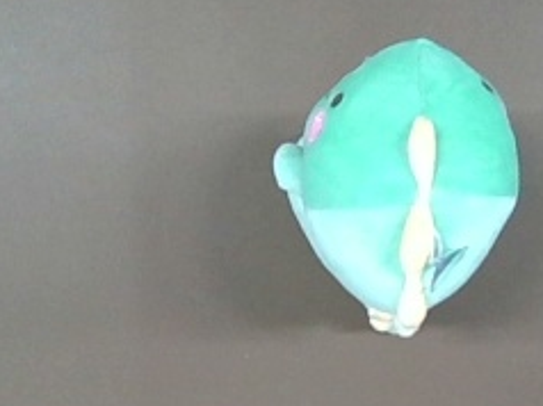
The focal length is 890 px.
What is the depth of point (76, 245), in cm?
57.5
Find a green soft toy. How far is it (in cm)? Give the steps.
Location: (400, 174)
Edge pixels: (321, 263), (494, 90)
Apparent size = √((494 - 321)² + (263 - 90)²) = 245 px
Real size ≈ 11.4 cm
Depth = focal length × real size / apparent size = 890 × 11.4 / 245 = 41.4 cm
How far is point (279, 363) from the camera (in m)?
0.585
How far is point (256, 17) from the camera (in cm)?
54.8
